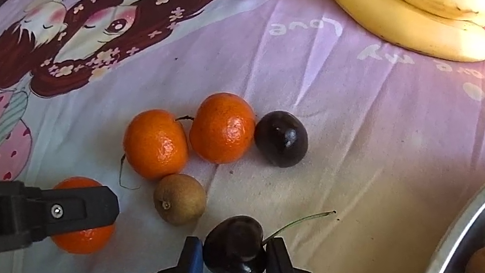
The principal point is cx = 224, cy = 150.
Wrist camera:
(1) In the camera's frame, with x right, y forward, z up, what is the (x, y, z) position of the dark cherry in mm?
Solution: (2, 115, -32)
